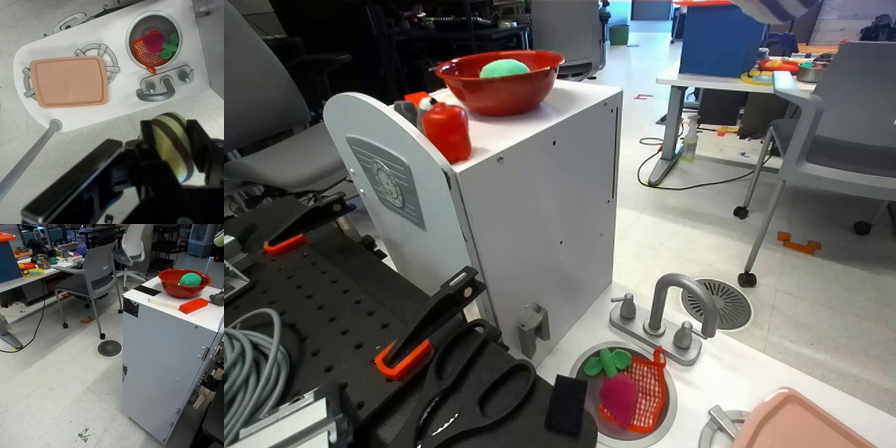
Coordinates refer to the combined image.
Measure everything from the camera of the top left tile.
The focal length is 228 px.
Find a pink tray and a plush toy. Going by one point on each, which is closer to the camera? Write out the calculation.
Pink tray: at (70, 82), depth ≈ 68.6 cm
Plush toy: at (171, 146), depth ≈ 15.4 cm
Comparison: 15.4 < 68.6
Closer to the camera: plush toy
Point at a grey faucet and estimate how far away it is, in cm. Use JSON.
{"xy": [158, 96], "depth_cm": 55.9}
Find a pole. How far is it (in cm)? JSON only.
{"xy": [25, 162], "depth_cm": 56.6}
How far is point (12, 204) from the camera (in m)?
1.520
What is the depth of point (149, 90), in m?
0.682
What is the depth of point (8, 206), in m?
1.531
